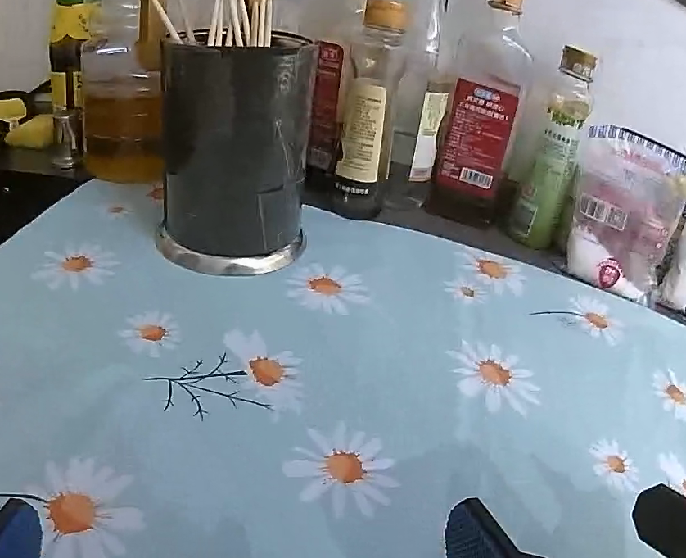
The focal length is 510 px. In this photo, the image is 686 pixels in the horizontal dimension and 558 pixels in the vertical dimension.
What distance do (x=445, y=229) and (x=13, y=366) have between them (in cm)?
39.3

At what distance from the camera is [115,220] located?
1.316 ft

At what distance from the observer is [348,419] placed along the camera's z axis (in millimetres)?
265

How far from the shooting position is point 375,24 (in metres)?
0.381

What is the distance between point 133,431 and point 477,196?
15.19 inches

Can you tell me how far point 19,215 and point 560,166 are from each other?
0.580 metres

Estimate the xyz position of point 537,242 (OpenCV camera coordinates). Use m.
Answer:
(0.201, -0.042, 0.494)

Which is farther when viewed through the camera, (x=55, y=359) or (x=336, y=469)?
(x=55, y=359)

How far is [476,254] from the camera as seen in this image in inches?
17.72

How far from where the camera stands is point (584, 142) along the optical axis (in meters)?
0.439

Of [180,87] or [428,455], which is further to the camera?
[180,87]

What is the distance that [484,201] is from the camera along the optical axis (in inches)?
19.22

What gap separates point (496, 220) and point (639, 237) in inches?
6.22

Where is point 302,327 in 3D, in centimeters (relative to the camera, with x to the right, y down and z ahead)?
(-2.6, 3.1, 32.3)

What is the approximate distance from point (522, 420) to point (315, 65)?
0.863 feet

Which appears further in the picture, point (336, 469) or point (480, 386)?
point (480, 386)

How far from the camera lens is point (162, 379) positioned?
0.262 meters

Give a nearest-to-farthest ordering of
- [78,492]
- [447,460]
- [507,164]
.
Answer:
[78,492] < [447,460] < [507,164]

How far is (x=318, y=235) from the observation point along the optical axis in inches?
16.83

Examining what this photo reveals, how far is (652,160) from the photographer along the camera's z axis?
407 millimetres

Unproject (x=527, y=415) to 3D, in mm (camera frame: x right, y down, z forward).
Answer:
(119, 80, 295)

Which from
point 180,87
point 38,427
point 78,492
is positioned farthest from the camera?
point 180,87

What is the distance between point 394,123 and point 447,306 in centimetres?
17.9
